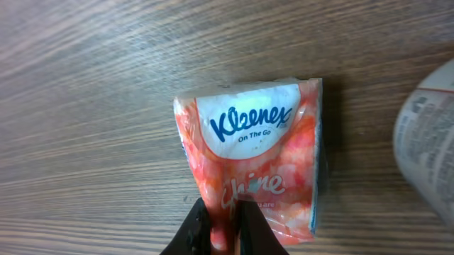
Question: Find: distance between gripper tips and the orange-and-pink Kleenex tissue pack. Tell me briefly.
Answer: 2.7 centimeters from the fingertips.

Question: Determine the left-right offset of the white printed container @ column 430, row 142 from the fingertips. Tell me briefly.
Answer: Best guess: 6.0 centimeters right.

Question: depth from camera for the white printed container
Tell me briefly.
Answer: 6.6 centimeters, roughly.

